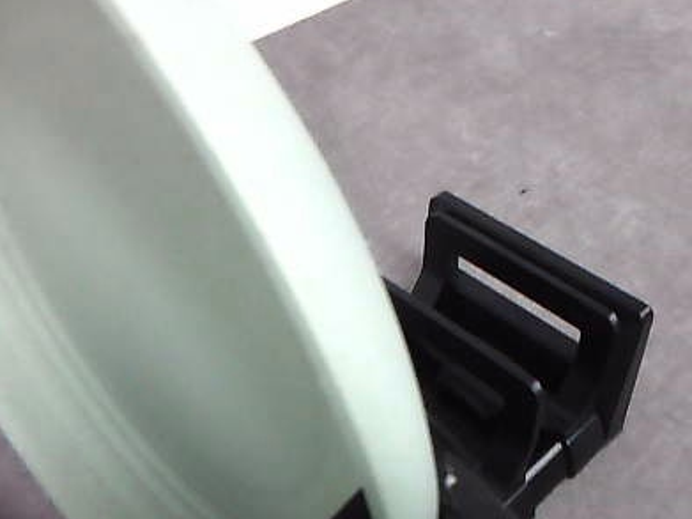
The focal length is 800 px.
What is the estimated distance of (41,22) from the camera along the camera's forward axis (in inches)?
5.38

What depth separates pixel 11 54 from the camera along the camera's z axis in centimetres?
15.0

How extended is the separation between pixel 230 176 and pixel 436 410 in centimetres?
29.7

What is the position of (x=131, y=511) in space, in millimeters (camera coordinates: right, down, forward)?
(-51, 60, 193)

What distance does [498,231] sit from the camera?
356 mm

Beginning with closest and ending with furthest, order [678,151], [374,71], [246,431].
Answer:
1. [246,431]
2. [678,151]
3. [374,71]

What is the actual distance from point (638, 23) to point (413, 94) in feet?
0.709

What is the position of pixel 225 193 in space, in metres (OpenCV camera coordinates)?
(-0.011, -0.006, 0.077)

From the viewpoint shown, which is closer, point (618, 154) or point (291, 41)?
point (618, 154)

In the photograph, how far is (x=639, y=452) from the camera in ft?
1.156

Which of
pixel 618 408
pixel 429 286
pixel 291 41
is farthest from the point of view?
pixel 291 41

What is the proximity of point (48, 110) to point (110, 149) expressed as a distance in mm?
16

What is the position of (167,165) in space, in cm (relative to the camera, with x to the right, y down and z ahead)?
(-2.8, -1.5, 13.4)

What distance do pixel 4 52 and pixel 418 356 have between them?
26.0 cm

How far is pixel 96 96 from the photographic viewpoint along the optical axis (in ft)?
0.453

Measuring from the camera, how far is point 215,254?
0.455ft

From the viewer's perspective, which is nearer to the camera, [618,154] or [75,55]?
[75,55]

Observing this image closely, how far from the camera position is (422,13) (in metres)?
0.702

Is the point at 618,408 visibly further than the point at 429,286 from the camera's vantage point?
No

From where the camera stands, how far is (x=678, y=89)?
0.587 meters

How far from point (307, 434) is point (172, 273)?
0.039 metres

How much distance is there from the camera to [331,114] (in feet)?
1.934

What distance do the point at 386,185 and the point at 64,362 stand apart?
1.141 feet
